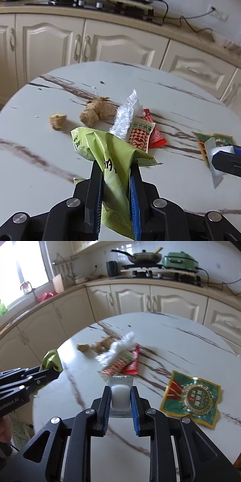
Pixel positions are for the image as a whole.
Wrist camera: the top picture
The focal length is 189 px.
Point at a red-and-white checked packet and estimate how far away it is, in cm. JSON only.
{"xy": [141, 132], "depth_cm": 29.2}
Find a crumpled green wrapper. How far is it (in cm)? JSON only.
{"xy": [111, 151], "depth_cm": 11.6}
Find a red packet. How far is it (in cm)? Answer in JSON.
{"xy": [155, 135], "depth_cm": 29.7}
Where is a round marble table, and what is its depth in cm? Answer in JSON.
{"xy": [45, 160], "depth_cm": 23.0}
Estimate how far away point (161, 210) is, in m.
0.072
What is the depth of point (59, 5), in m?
0.843
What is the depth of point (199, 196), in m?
0.228
